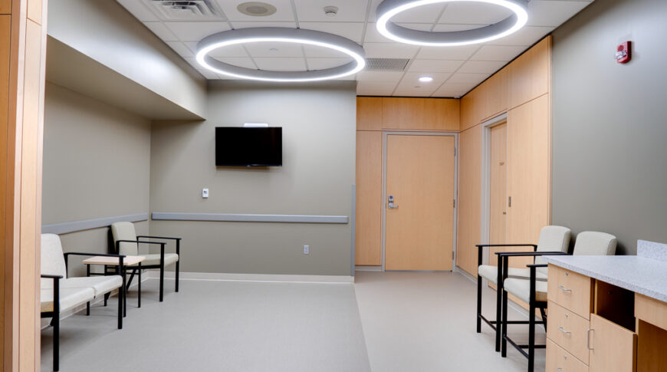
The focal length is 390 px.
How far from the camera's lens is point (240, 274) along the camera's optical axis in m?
5.28

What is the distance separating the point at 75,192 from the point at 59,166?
344 millimetres

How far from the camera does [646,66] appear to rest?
253cm

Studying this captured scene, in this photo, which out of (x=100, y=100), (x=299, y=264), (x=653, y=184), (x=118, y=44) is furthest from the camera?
(x=299, y=264)

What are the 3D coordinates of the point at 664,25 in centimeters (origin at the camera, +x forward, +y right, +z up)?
(238, 203, 98)

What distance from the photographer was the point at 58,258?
10.7ft

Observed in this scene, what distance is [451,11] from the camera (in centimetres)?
322

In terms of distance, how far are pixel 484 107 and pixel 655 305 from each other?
3851 millimetres

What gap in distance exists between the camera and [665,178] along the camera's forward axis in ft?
7.74

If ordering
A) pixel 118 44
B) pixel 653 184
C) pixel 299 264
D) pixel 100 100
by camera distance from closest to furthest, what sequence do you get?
pixel 653 184
pixel 118 44
pixel 100 100
pixel 299 264

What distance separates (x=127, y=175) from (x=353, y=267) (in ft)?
10.2

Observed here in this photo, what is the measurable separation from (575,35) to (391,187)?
11.0ft

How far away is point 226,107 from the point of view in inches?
209

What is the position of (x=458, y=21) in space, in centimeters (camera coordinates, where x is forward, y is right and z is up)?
(341, 110, 145)

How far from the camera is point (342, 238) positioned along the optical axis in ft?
17.3

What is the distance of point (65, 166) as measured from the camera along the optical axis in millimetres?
3666

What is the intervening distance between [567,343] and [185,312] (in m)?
3.31

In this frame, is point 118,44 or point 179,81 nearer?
point 118,44

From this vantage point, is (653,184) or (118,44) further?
(118,44)

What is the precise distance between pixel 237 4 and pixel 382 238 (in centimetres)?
403

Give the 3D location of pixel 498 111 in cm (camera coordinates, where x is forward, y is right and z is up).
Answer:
(465, 198, 89)

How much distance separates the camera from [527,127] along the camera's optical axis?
3.94 meters

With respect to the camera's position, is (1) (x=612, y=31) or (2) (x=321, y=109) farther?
(2) (x=321, y=109)
